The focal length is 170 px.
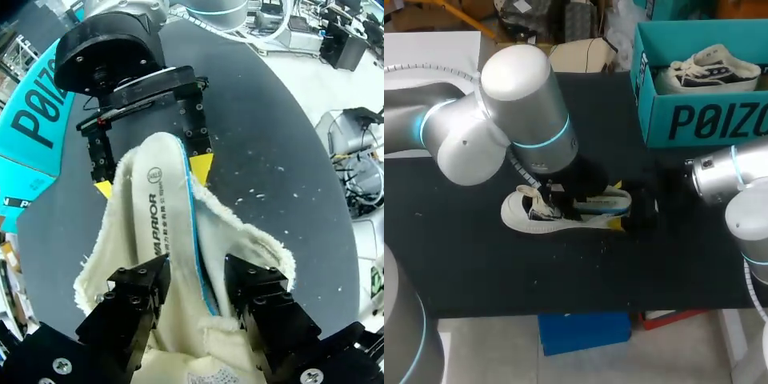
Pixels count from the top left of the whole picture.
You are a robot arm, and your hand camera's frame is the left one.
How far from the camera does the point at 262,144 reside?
0.166 m

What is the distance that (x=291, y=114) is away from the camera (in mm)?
168

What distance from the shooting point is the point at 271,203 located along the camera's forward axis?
15.2cm

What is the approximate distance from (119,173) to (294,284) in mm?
200

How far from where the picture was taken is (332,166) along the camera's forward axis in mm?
145

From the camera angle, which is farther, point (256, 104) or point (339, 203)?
point (256, 104)

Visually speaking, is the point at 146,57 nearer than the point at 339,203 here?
Yes

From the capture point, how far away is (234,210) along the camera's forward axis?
0.158 m

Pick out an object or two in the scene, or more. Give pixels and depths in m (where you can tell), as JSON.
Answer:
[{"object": "insole", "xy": [162, 208], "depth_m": 0.119}, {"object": "shoe", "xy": [256, 240]}]

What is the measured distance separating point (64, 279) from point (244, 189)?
289 millimetres

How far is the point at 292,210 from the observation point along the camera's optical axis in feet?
0.480

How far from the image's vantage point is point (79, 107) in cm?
25.5

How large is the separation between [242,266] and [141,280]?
56 mm

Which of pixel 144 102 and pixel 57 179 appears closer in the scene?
pixel 144 102

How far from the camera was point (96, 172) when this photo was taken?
148mm

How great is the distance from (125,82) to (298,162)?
0.610 ft

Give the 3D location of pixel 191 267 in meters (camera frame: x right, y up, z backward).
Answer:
(-0.001, -0.050, -0.104)

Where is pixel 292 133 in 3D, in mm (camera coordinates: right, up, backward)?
(115, 69, -163)
